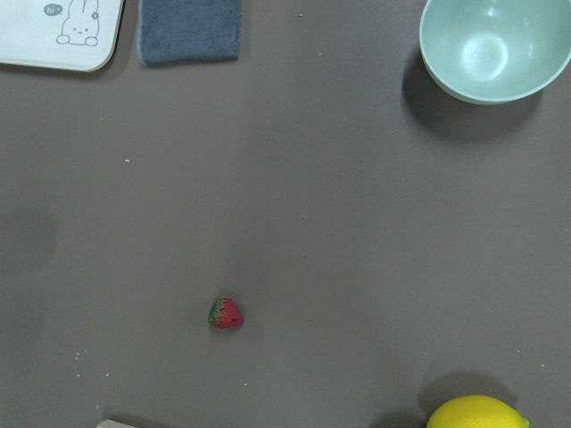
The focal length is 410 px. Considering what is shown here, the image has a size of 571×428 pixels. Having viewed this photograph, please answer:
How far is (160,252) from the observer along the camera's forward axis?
474 mm

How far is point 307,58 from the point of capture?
0.46 m

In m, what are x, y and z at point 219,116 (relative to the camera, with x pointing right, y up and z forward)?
(-0.076, 0.111, 0.473)

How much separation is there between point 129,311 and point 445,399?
1.152ft

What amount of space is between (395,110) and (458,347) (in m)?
0.25

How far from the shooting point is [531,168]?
0.41 metres

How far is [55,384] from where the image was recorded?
486 millimetres

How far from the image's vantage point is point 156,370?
0.46 meters

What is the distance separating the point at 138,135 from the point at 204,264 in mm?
174

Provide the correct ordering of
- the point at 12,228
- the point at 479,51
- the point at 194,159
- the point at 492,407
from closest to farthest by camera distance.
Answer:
1. the point at 492,407
2. the point at 479,51
3. the point at 194,159
4. the point at 12,228

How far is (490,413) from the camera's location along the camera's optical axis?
13.90 inches

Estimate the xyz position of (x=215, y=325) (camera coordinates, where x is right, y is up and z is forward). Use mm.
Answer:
(-74, -118, 429)

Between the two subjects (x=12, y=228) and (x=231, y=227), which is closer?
(x=231, y=227)

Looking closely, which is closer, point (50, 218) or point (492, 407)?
point (492, 407)

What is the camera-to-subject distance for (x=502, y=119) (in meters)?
0.42

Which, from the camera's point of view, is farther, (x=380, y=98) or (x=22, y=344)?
(x=22, y=344)

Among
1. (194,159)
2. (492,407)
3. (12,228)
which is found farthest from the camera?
(12,228)

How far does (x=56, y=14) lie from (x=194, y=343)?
0.45 metres

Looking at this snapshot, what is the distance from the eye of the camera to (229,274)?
0.46m

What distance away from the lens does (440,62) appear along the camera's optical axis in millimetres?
407

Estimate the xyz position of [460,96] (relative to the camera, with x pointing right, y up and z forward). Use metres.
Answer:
(0.161, 0.107, 0.380)

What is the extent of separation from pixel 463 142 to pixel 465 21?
0.12 metres

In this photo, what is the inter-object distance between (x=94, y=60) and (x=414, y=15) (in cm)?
37.7
